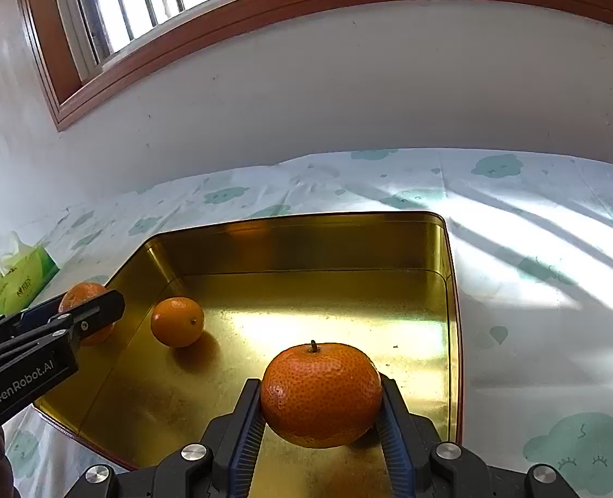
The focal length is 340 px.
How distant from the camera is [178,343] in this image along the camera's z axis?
20.8 cm

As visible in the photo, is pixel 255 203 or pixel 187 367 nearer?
pixel 187 367

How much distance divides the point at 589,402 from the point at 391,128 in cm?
49.0

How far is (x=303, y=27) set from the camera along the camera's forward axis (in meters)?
0.460

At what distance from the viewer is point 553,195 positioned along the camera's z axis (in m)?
0.272

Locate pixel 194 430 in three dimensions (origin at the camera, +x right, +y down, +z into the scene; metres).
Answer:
(-0.066, 0.100, 0.162)

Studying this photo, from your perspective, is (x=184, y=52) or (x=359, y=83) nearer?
(x=359, y=83)

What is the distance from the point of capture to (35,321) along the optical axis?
6.18 inches

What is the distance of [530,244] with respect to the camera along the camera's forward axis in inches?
8.78

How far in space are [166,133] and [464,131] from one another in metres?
0.583

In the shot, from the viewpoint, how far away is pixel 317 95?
20.69 inches

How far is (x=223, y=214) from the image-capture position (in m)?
0.382

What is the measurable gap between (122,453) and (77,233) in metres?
0.524

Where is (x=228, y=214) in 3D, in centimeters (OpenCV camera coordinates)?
(-8.9, -4.1, 37.7)

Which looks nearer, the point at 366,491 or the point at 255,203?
the point at 366,491

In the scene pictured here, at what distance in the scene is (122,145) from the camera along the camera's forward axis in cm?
71.1

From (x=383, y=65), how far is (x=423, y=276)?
1.301ft

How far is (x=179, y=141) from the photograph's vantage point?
0.661 metres

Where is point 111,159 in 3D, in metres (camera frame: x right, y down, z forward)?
(-0.506, -0.253, 0.748)

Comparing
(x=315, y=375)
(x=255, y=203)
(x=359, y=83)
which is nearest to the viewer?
(x=315, y=375)

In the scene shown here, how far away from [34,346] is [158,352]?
0.126 metres

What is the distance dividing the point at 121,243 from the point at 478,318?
42.7 centimetres

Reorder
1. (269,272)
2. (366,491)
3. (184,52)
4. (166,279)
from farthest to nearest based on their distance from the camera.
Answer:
(184,52) → (166,279) → (269,272) → (366,491)
